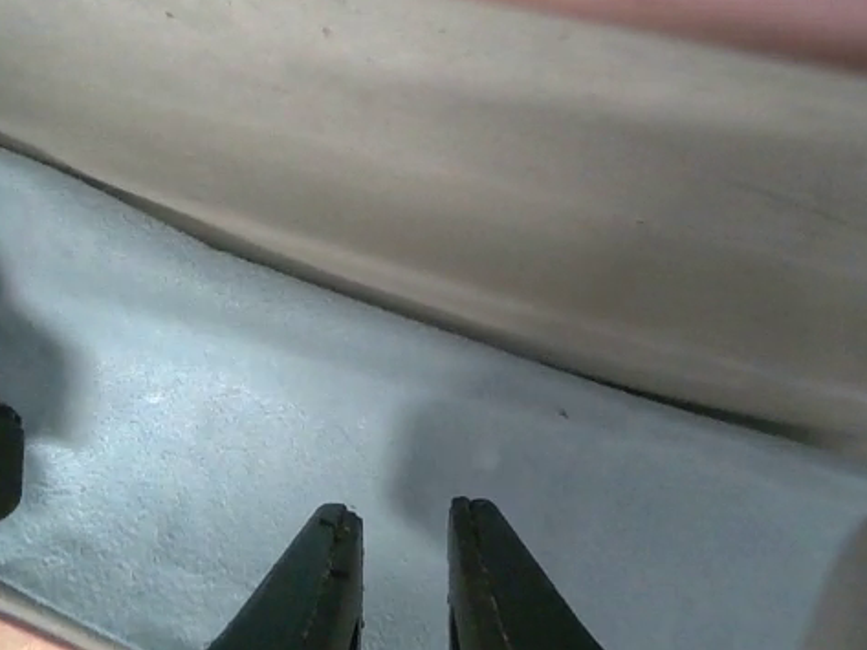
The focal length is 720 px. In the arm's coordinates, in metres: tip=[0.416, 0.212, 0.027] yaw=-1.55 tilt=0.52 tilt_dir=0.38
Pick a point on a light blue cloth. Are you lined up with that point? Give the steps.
Light blue cloth: at (204, 398)
Where the gripper would land: (421, 521)
Offset right in the picture ≈ -0.036 m
Offset up in the picture ≈ 0.018 m
Picture right, in the arm's axes = (cos(yaw), sin(yaw)) = (cos(-1.55), sin(-1.55)) = (0.021, -1.000)
Picture up, in the arm's axes = (-sin(yaw), cos(yaw)) = (1.000, 0.021)
Move = offset right × picture right + offset up × picture up = -0.036 × (0.021, -1.000) + 0.018 × (1.000, 0.021) = (0.017, 0.036) m
Target = tip + move = (0.416, 0.212) + (0.017, 0.036) = (0.433, 0.248) m
Distance to move = √(0.017² + 0.036²) = 0.040 m
Lined up (within 0.02 m)? 0.040 ≥ 0.02, so no
